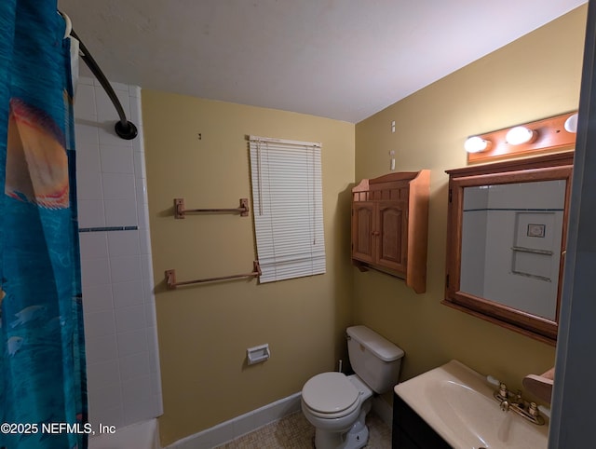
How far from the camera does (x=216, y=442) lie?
5.47 feet

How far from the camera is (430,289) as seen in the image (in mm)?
1442

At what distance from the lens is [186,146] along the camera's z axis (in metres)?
1.50

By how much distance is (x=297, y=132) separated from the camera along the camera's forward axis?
1812 mm

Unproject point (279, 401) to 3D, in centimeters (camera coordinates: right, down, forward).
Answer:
(-15, 141, 188)

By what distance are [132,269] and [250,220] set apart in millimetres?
770

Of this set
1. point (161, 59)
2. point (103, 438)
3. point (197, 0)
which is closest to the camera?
point (197, 0)

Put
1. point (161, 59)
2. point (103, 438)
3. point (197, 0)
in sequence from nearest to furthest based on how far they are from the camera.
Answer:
point (197, 0) < point (161, 59) < point (103, 438)

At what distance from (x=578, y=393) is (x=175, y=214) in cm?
168

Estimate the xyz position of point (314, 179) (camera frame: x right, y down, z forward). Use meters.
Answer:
(0.13, -0.36, 1.88)

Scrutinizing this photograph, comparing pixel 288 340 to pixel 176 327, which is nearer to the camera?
pixel 176 327

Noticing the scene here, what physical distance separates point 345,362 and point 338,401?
0.67 metres

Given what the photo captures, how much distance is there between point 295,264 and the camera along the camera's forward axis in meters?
1.87

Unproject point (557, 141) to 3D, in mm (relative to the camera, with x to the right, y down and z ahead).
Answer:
(1022, -329, 923)

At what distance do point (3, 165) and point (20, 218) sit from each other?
0.12 metres

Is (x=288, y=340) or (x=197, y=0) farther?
(x=288, y=340)

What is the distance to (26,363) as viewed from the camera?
42cm

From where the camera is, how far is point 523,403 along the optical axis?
1023 millimetres

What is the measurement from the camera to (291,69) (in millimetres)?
1238

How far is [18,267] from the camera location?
403 mm

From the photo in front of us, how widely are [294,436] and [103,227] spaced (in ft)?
6.33

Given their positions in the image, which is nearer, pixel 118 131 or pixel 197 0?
pixel 197 0

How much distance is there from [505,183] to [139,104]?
77.0 inches
